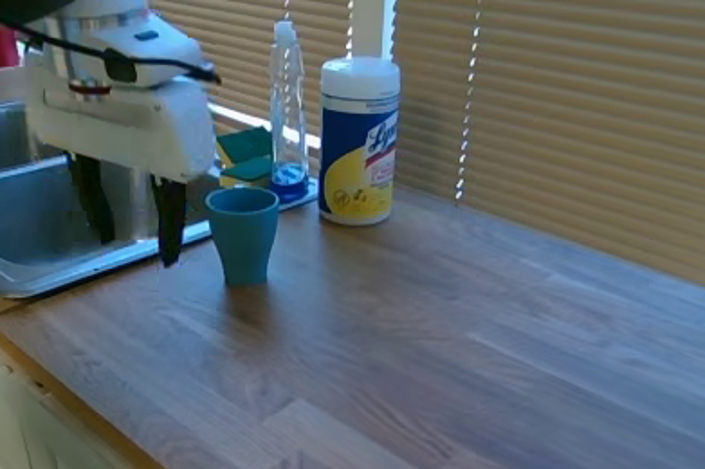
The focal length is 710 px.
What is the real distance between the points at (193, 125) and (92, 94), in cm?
9.0
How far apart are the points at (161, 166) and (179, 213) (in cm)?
6.1
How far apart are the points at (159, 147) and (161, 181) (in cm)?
3.7
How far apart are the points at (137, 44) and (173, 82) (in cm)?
3.7
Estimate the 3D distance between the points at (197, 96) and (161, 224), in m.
0.124
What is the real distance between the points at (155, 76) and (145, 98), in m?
0.023
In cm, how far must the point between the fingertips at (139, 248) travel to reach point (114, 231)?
4.1
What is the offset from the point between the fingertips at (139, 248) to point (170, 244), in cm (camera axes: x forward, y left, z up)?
-4.1, -3.7, -0.1
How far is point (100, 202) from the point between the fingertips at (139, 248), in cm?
5.6
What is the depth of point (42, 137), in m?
0.661
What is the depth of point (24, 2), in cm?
45.6
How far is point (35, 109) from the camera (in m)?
0.645
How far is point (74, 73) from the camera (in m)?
0.555
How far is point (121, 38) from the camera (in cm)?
53.8
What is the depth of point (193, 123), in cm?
55.9
